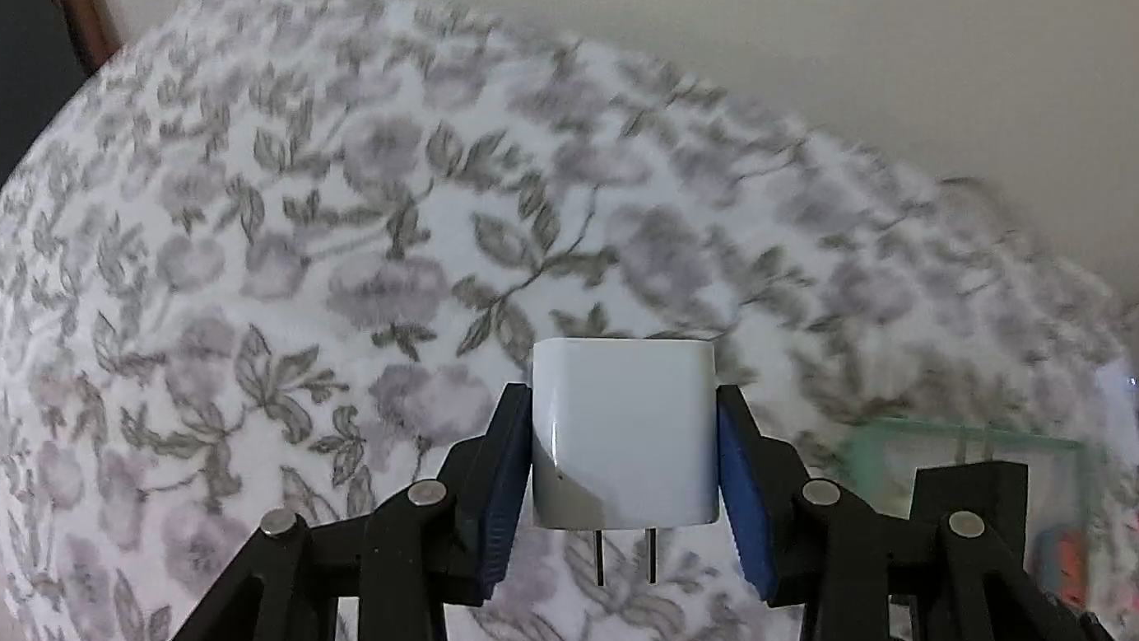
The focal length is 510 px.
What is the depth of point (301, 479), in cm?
20.1
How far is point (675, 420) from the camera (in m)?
0.10
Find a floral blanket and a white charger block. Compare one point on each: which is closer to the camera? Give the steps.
Floral blanket: pixel (274, 265), depth: about 25.8 cm
White charger block: pixel (621, 410), depth: about 9.7 cm
Compare the depths: 9.7 < 25.8
Answer: white charger block
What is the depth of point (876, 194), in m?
0.36
